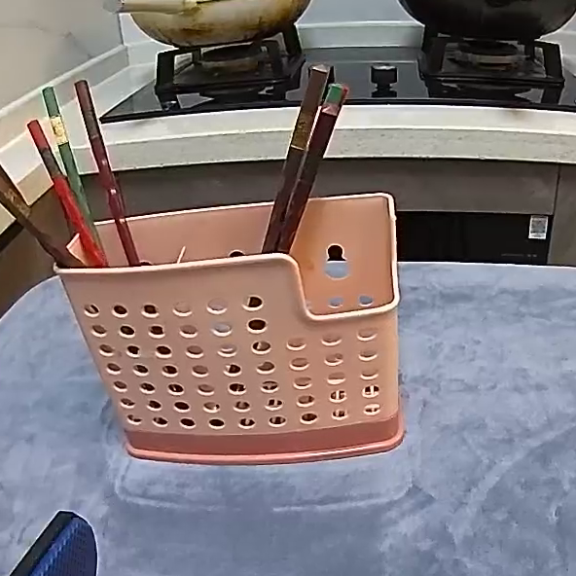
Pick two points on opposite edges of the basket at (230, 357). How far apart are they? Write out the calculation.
Real size ≈ 16.0 cm
Edges: (223, 207), (245, 463)
Size in the image = √((245 − 223)² + (463 − 207)²) = 257 px
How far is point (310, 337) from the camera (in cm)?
32.2
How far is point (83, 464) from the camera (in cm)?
38.2
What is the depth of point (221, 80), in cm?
89.2
